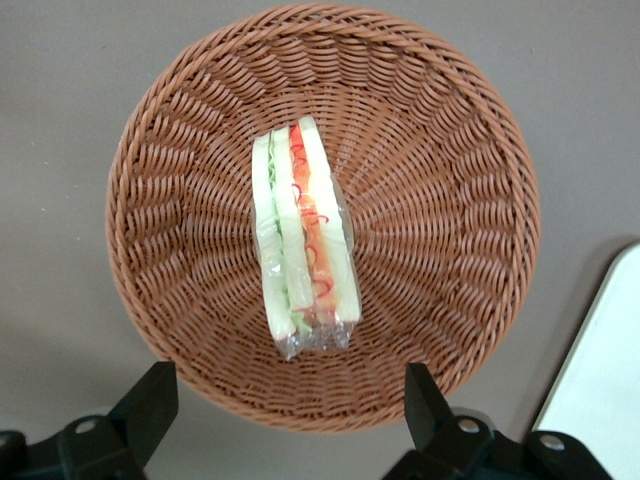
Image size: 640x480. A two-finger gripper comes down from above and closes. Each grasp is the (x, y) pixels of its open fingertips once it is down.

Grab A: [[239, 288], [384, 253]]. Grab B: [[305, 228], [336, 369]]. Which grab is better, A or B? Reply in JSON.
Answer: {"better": "A", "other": "slips"}

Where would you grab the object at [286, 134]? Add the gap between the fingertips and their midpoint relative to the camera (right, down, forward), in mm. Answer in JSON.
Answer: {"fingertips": [[239, 292], [375, 232]], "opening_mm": 84, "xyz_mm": [-10, 10, 217]}

